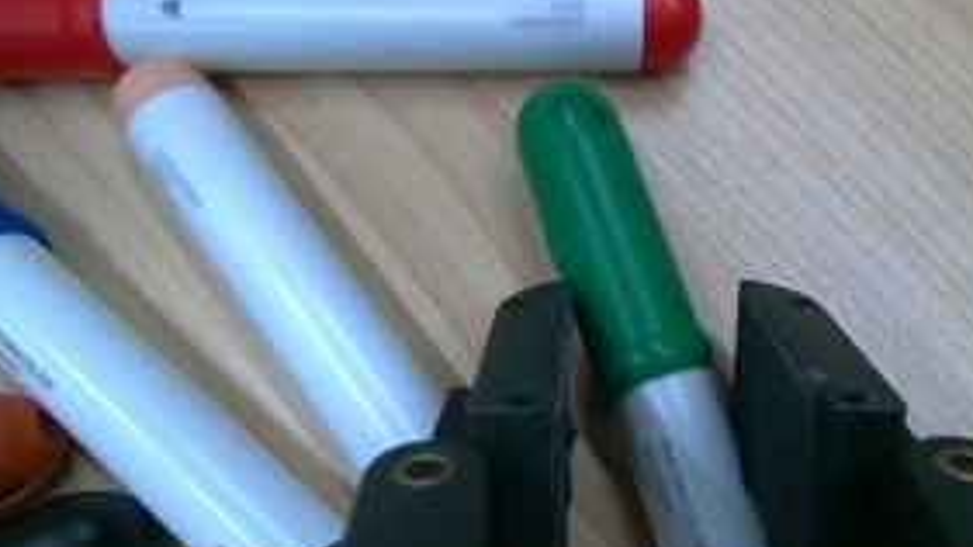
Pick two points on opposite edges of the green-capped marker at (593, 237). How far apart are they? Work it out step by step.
Physical span ~ 1.4 cm
Opposite edges: (550, 254), (657, 214)
Apparent span = sqrt((657 - 550)**2 + (254 - 214)**2) = 114 px
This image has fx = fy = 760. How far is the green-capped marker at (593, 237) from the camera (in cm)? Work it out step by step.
Distance from the camera = focal length * physical span / apparent span = 760 * 1.4 / 114 = 9.3 cm
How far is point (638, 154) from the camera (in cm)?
12.3
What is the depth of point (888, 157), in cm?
12.3
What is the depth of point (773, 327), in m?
0.082
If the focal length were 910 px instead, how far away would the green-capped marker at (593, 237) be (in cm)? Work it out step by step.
Distance from the camera = focal length * physical span / apparent span = 910 * 1.4 / 114 = 11.2 cm
